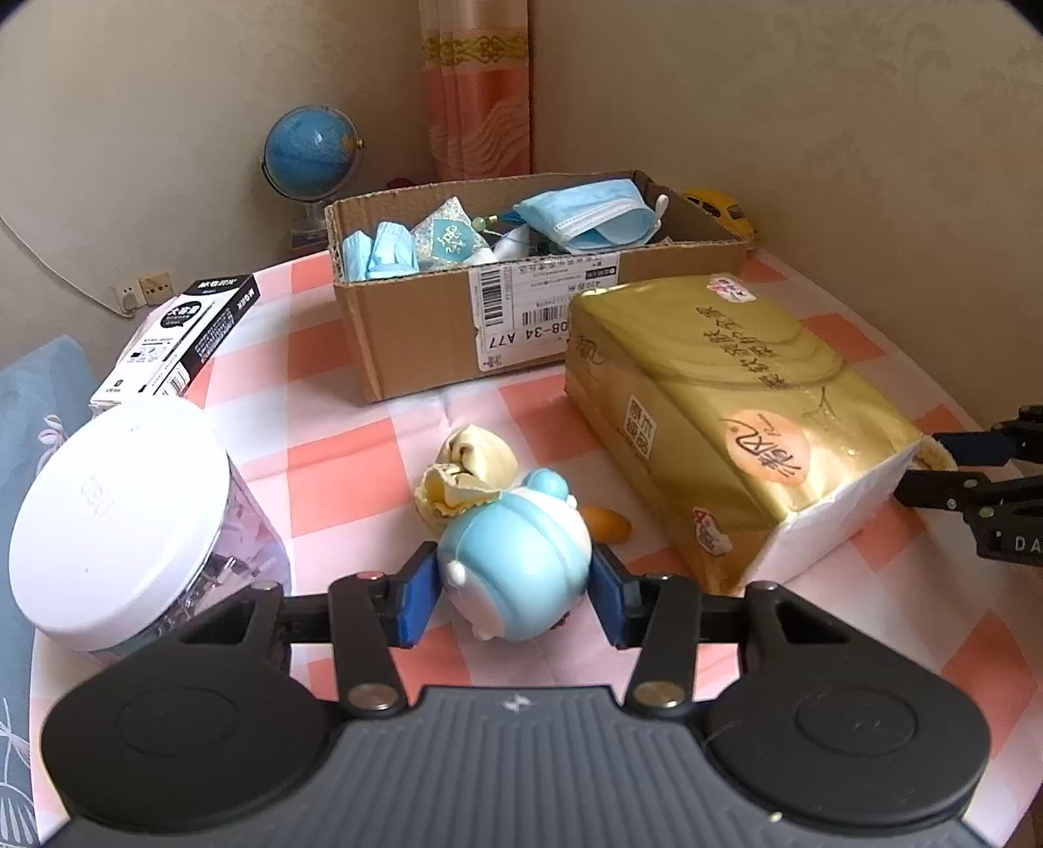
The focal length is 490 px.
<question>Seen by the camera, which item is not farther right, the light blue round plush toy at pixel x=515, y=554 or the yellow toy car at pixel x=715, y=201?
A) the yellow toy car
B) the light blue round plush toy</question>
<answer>B) the light blue round plush toy</answer>
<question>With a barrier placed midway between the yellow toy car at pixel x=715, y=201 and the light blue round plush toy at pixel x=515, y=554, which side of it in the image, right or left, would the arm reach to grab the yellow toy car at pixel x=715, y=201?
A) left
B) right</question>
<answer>B) right</answer>
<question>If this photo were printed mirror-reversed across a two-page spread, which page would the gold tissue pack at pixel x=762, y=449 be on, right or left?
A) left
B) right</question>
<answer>A) left</answer>
